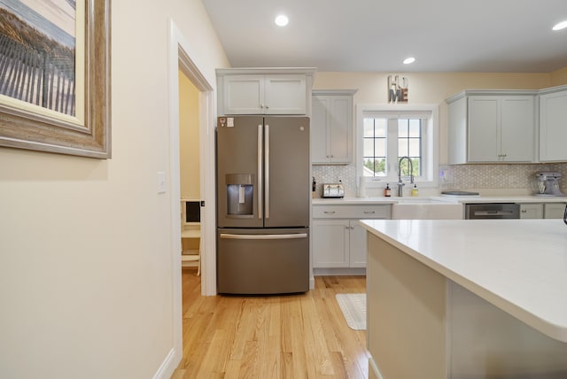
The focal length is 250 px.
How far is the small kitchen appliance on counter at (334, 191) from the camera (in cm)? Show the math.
Edges: (322, 190), (344, 190)
Real size ≈ 30.1 cm
Size in pixels = 344 − 322 = 22 px
Depth = focal length × real size ÷ size in pixels = 250 × 30.1 ÷ 22 = 342.0 cm
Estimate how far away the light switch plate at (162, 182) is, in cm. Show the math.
Edges: (161, 171), (161, 193)
Real size ≈ 12.6 cm
Size in pixels = 193 − 171 = 22 px
Depth = focal length × real size ÷ size in pixels = 250 × 12.6 ÷ 22 = 143.2 cm
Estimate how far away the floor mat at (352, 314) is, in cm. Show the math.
Edges: (355, 293), (355, 330)
Real size ≈ 34.6 cm
Size in pixels = 330 − 293 = 37 px
Depth = focal length × real size ÷ size in pixels = 250 × 34.6 ÷ 37 = 233.8 cm
